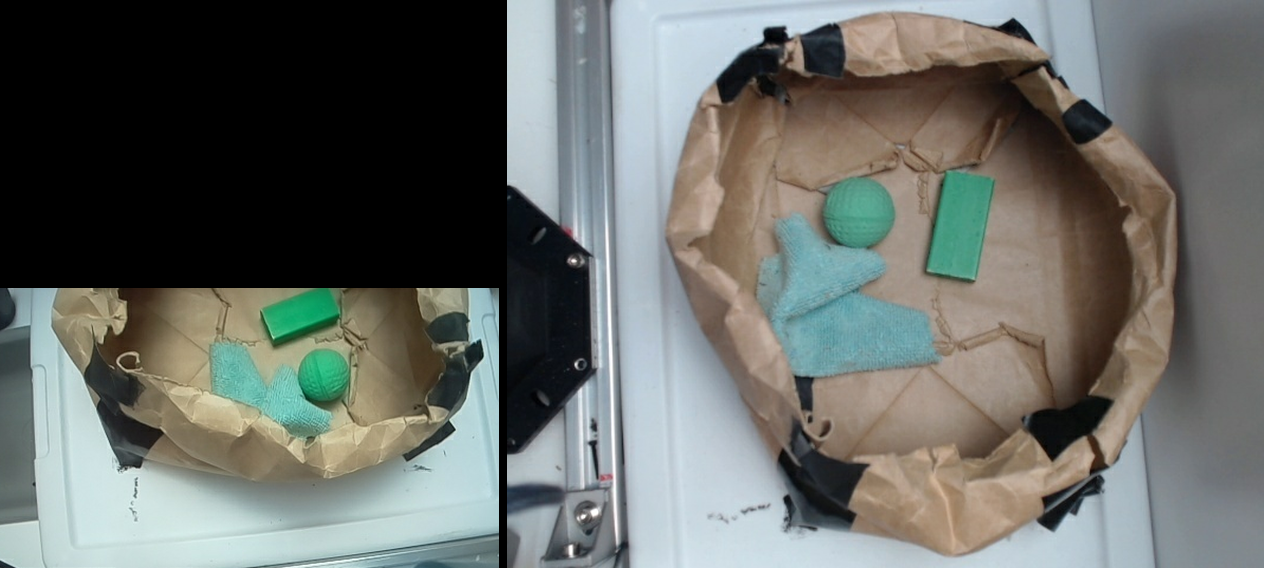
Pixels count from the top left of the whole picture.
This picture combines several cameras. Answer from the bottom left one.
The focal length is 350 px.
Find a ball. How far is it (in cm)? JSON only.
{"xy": [323, 375], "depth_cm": 26.6}
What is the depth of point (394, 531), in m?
0.280
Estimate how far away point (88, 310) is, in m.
0.201
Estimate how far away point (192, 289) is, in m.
0.300
